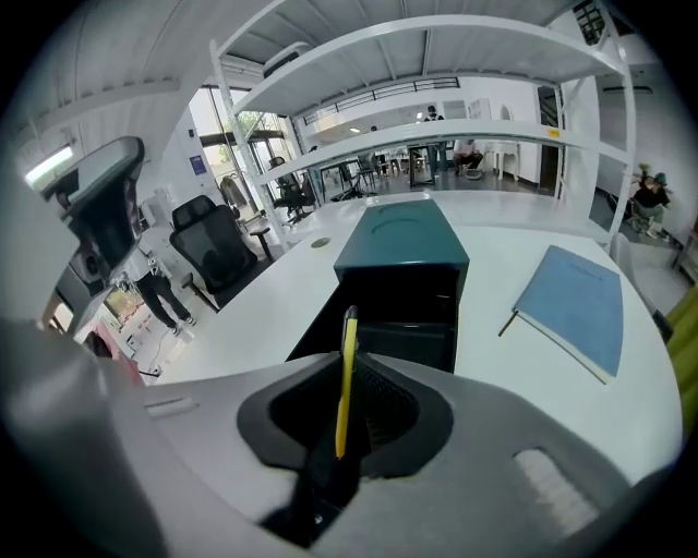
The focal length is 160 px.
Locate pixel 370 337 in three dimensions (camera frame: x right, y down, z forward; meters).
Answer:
(0.029, 0.084, 0.209)

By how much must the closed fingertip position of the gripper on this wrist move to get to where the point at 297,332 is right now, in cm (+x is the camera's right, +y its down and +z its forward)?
(-6.8, 3.3, 12.0)

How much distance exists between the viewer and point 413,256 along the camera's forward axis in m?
0.177

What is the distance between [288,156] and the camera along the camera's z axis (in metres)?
4.650

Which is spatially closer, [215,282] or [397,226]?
[397,226]

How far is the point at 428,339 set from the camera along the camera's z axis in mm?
183

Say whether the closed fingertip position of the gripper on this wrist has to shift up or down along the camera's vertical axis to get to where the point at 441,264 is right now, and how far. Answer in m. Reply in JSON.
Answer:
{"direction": "up", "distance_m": 0.063}

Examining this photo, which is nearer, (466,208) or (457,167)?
(466,208)

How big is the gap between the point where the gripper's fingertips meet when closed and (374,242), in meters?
0.158

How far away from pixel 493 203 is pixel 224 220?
1.825m

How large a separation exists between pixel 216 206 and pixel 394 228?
1.445 m

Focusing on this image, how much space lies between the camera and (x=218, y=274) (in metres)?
1.099

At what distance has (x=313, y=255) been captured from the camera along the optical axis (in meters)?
0.406

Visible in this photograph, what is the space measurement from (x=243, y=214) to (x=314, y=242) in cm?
477.3

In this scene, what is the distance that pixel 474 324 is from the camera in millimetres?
165

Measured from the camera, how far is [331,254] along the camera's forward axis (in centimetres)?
38.8

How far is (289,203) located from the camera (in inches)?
86.07

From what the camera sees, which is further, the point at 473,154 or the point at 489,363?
the point at 473,154

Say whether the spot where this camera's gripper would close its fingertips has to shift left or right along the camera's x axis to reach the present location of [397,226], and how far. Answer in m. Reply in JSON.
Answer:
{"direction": "right", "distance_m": 0.083}

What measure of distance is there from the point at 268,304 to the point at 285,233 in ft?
2.567

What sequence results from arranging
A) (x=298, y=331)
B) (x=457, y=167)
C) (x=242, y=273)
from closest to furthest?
(x=298, y=331), (x=242, y=273), (x=457, y=167)

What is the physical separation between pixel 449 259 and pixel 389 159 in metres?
5.539

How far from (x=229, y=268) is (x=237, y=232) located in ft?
0.996

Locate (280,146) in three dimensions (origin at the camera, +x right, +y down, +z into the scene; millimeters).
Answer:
(-2227, -4184, 4417)

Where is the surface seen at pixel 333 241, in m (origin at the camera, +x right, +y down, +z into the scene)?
(-0.042, -0.089, 0.445)

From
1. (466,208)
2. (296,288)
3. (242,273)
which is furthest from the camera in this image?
(242,273)

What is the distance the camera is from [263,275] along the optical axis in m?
0.387
